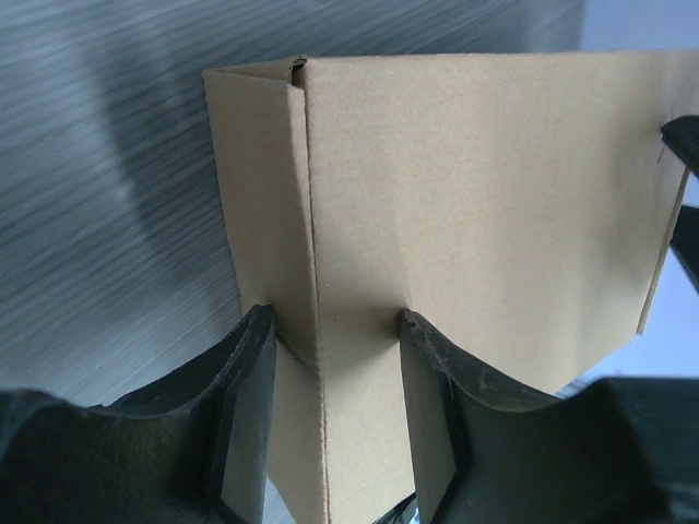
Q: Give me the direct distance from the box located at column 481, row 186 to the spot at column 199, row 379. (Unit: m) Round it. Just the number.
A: 0.11
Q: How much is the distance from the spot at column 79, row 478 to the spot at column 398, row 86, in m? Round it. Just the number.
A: 0.10
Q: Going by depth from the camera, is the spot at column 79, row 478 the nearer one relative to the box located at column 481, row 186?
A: yes
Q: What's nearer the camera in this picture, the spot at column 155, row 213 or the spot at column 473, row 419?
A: spot at column 473, row 419
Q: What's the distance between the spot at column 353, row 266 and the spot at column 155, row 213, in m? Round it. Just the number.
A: 0.07
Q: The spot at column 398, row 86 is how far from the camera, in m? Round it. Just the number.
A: 0.11
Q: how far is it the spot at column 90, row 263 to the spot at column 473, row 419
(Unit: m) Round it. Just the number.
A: 0.12
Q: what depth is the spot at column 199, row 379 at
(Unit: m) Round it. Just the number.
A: 0.08
